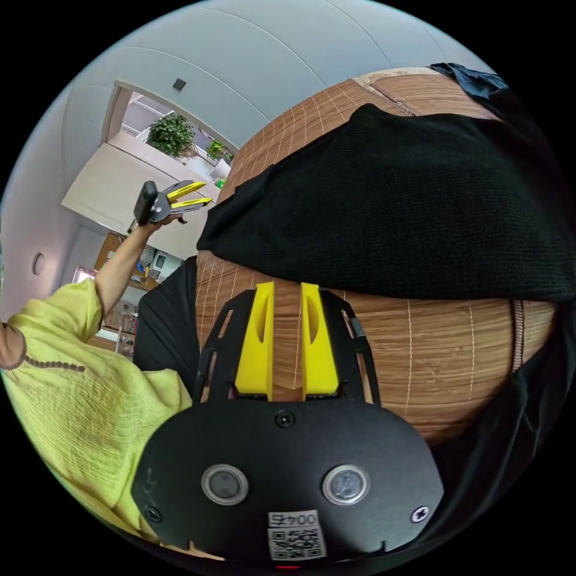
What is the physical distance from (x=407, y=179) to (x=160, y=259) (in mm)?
3086

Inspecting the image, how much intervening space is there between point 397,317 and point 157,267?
3.074m

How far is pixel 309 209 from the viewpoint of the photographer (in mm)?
294

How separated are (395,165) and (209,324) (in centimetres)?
57.5

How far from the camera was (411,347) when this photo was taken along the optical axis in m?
0.161

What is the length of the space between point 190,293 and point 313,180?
1.870ft

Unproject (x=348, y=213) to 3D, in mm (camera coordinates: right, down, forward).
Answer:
(93, -127, 239)

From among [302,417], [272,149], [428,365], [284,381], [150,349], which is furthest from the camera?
[272,149]

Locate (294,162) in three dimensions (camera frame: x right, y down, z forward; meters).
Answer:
(0.013, -0.369, 0.388)

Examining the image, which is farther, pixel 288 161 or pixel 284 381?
pixel 288 161

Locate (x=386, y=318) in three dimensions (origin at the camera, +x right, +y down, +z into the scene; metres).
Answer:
(0.121, 0.031, 0.190)

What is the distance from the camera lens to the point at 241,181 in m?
0.656

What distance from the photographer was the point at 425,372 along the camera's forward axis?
14.3 centimetres

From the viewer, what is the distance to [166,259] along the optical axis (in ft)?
7.469

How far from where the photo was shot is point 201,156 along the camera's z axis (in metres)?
2.444

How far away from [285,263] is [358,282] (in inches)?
5.49

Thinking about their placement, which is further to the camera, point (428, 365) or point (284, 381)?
point (284, 381)

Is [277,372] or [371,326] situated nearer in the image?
[371,326]

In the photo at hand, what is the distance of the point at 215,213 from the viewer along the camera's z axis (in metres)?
0.665

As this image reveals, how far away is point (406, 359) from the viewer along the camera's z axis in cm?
16.2

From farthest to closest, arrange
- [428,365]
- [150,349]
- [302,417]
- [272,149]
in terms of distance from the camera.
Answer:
[272,149]
[150,349]
[428,365]
[302,417]

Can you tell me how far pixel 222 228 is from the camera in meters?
0.531

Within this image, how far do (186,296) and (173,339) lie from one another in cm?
17.9
